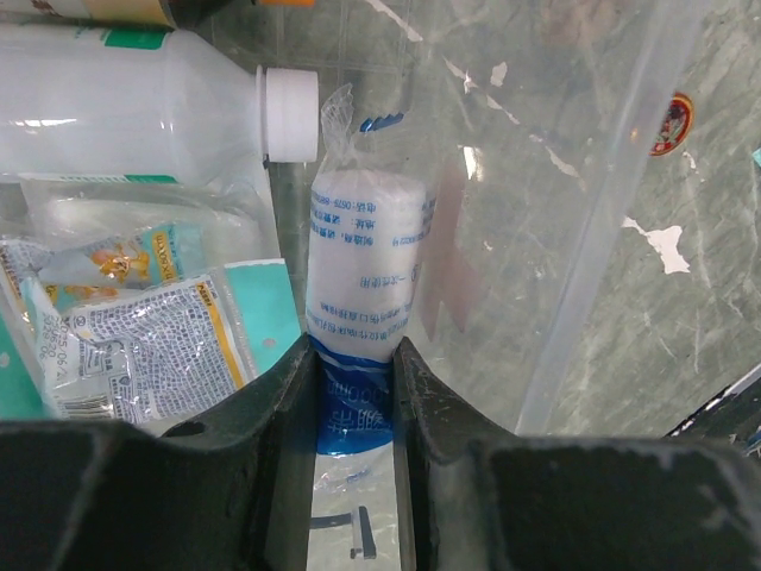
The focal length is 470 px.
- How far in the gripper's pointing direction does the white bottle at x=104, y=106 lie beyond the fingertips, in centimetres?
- 3.7 centimetres
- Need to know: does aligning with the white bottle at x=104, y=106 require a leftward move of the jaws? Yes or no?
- yes
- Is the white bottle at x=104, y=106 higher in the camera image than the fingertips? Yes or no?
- yes
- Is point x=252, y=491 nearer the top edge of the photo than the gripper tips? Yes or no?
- no
